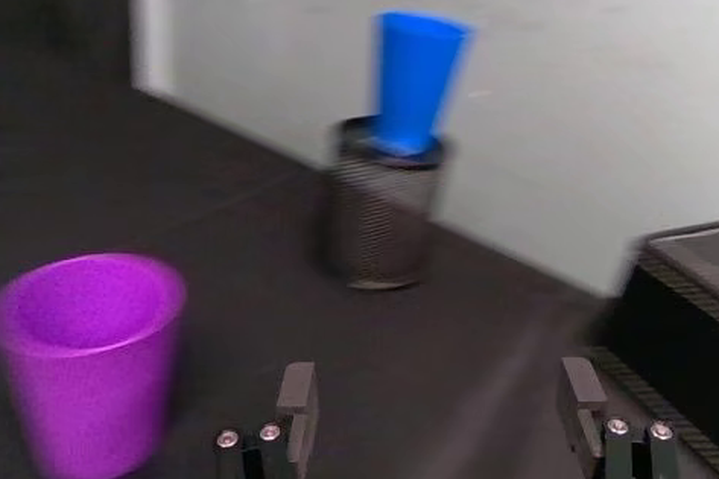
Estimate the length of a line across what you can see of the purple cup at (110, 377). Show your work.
True span ≈ 9.5 cm
Opposite edges: (67, 260), (142, 462)
Span in the image = sqrt((142 - 67)^2 + (462 - 260)^2) = 215 px
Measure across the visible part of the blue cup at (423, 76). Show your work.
True span ≈ 9.6 cm
Opposite edges: (421, 150), (425, 15)
Span in the image = sqrt((425 - 421)^2 + (150 - 15)^2) = 135 px
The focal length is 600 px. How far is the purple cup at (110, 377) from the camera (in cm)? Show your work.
Depth = focal length * true span / span in the image = 600 * 9.5 / 215 = 26.5 cm
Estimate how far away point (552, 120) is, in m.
0.716
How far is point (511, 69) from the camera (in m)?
0.727
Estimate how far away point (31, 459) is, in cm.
25.9
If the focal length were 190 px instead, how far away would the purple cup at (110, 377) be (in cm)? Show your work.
Depth = focal length * true span / span in the image = 190 * 9.5 / 215 = 8.4 cm
